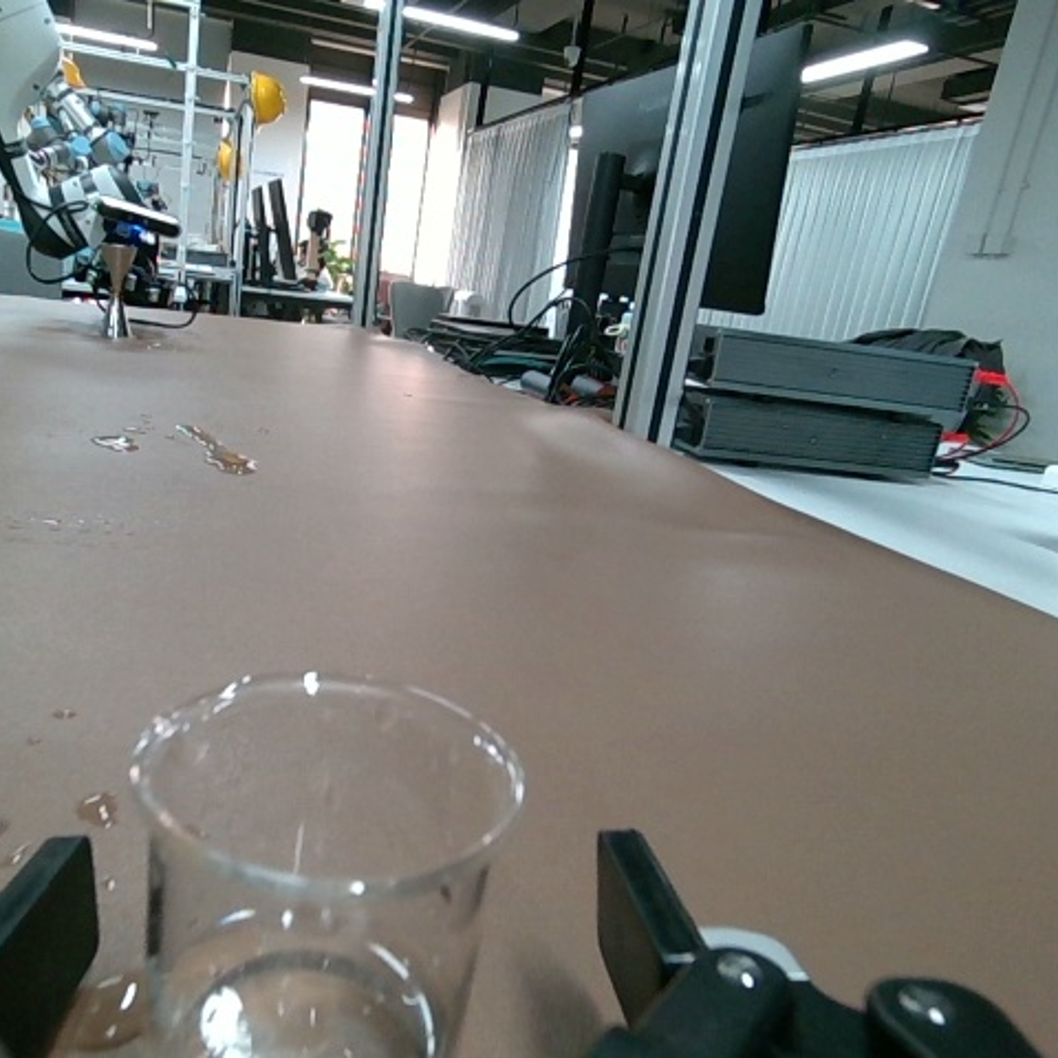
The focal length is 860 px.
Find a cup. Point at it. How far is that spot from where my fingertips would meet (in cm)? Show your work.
Where the fingertips would meet: pixel (349, 843), depth ≈ 16.4 cm
Cup: pixel (329, 814), depth ≈ 20.1 cm
Forward = object depth − fingertip depth = 20.1 − 16.4 = 3.7 cm
Right of the fingertips ≈ -0.7 cm
Down from the fingertips ≈ 0.7 cm
Straight-line distance = √(forward² + right² + down²) = √(3.7² + (-0.7)² + 0.7²) = 3.8 cm
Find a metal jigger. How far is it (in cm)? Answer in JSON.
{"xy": [120, 254], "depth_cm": 102.6}
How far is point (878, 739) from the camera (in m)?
0.271
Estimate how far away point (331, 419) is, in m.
0.698
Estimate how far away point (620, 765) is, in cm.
23.7
